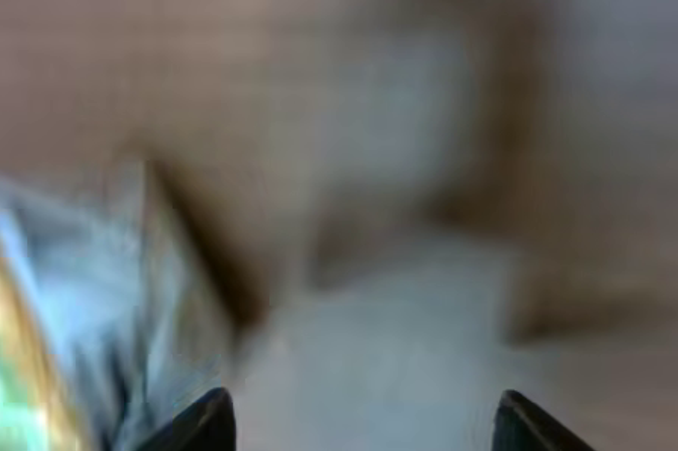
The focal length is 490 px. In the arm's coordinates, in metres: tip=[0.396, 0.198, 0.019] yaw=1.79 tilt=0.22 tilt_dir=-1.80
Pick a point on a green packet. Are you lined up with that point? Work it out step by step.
Green packet: at (18, 345)
Where the gripper would land: (383, 345)
Offset right in the picture ~ -0.108 m
Offset up in the picture ~ -0.013 m
Picture right, in the arm's axes = (cos(yaw), sin(yaw)) = (cos(1.79), sin(1.79)) = (-0.217, 0.976)
Picture up, in the arm's axes = (-sin(yaw), cos(yaw)) = (-0.976, -0.217)
Move = offset right * picture right + offset up * picture up = -0.108 * (-0.217, 0.976) + (-0.013) * (-0.976, -0.217) = (0.036, -0.103) m
New position = tip + move = (0.396, 0.198) + (0.036, -0.103) = (0.432, 0.095) m
Distance to move = sqrt(0.036**2 + (-0.103)**2) = 0.109 m
Lined up (within 0.02 m)? 0.109 >= 0.02, so no
